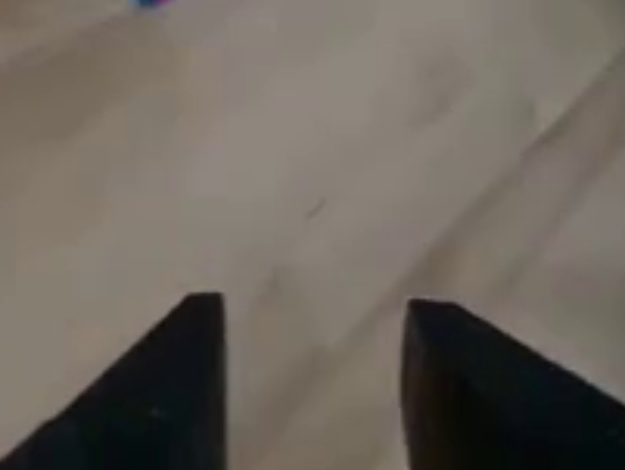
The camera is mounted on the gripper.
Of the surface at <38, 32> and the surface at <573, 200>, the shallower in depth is the surface at <38, 32>.
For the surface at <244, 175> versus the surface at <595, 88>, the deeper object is the surface at <595, 88>.
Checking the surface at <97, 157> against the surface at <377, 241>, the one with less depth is the surface at <97, 157>.
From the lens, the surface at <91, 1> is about 0.270 metres away.
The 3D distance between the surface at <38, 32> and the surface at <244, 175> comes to 0.089 metres.
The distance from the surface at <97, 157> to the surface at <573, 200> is 0.313 metres.
